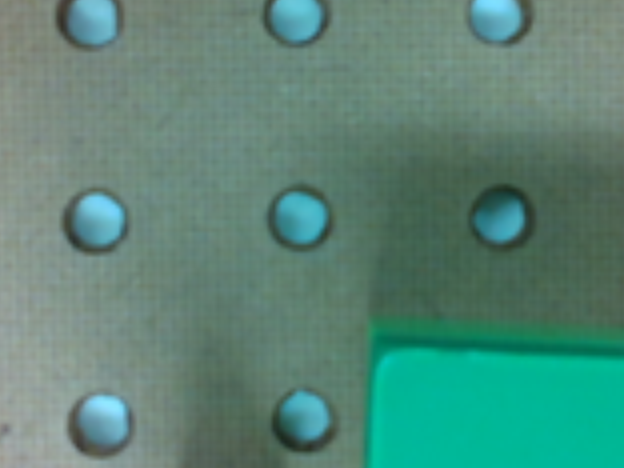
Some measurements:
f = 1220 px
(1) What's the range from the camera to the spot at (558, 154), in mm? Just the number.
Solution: 151
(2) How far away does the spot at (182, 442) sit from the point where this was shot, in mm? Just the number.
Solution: 154
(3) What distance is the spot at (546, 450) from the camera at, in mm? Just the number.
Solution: 120
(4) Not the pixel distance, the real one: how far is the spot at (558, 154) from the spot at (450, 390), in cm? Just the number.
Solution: 4.3
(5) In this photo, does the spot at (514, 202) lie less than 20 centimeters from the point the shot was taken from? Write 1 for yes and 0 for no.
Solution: 1
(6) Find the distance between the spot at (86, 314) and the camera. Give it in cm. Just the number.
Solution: 15.3
